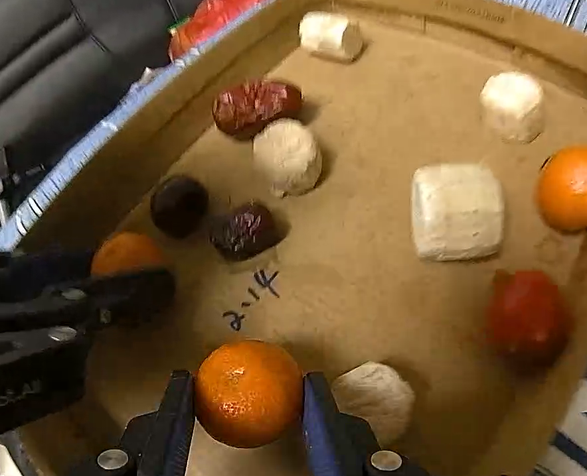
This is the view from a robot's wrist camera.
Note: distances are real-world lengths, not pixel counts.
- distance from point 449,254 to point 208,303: 0.095 m
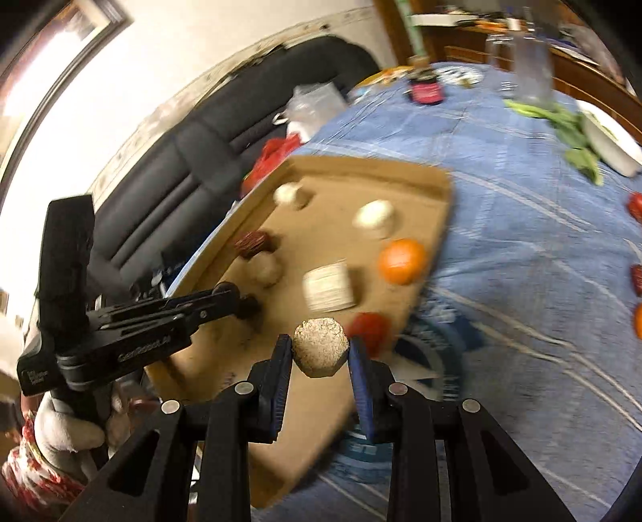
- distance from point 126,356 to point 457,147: 0.356 m
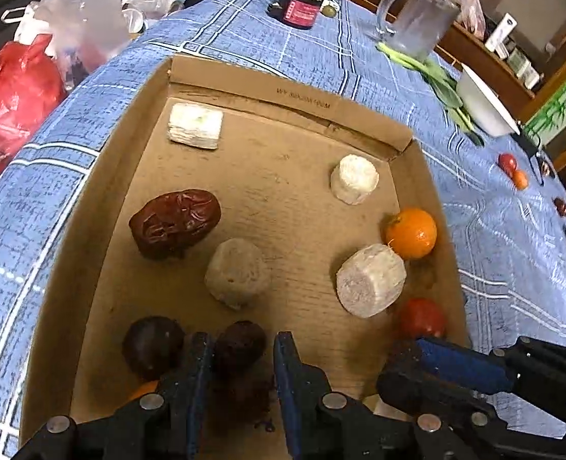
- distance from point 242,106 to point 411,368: 0.203 m
